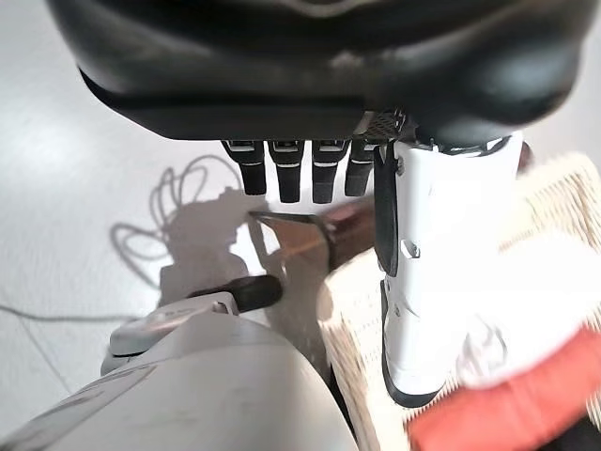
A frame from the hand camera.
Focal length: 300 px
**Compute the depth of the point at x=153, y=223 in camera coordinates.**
Approximately 54.5 cm.

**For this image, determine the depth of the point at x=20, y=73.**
Approximately 49.1 cm.

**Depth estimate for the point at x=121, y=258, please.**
Approximately 53.6 cm.

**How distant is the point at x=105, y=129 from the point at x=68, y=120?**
Approximately 5.7 cm.

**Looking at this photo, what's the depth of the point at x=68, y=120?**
Approximately 50.8 cm.

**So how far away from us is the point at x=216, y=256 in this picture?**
Approximately 57.5 cm.

